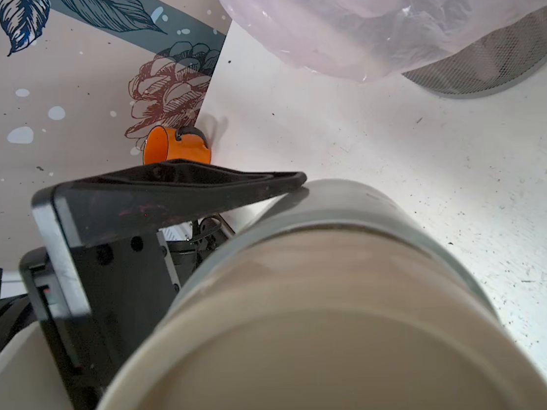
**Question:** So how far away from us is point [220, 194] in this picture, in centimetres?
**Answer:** The depth is 12.7cm.

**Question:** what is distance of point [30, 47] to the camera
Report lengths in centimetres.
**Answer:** 56.2cm or so.

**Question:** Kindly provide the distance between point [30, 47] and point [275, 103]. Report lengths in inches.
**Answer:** Approximately 14.8in.

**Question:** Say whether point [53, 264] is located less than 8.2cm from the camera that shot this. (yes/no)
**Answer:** no

